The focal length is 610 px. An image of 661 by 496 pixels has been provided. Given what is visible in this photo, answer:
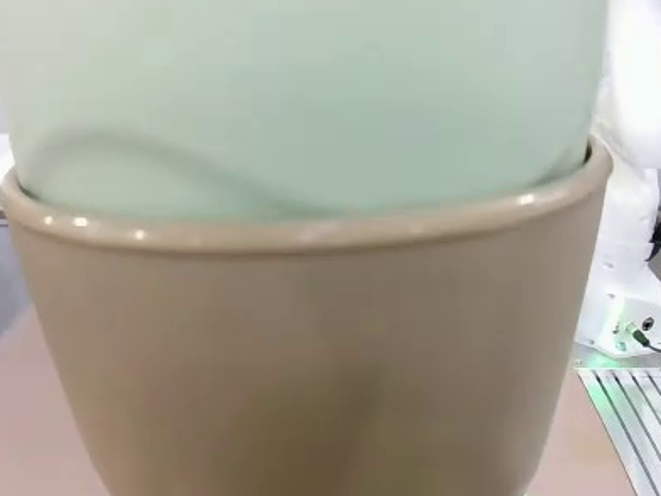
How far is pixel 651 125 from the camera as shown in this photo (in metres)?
0.694

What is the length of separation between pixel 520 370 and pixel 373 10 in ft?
0.130

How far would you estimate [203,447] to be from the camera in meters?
0.059

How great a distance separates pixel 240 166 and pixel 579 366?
2.897 feet

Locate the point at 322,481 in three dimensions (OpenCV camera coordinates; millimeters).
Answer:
(-1, 24, 61)

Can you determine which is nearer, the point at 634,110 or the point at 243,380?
the point at 243,380

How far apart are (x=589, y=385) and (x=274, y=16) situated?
0.852 meters

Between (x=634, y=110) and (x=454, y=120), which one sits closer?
(x=454, y=120)

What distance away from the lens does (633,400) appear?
29.66 inches

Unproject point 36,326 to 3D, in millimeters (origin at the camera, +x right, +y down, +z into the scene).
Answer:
(-327, 85, 624)

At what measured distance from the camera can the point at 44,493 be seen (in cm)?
39.7

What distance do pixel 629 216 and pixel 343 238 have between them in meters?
0.854

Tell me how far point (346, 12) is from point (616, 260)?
34.66 inches

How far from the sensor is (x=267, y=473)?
6.0 centimetres

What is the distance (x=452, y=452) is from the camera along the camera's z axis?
6.3cm

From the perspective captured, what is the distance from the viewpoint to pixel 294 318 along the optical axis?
5.1cm

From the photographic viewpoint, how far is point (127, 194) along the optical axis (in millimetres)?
52

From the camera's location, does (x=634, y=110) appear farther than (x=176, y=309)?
Yes

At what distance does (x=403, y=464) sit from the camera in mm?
61

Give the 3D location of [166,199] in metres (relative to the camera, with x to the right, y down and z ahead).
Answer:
(-0.014, -0.004, 0.051)
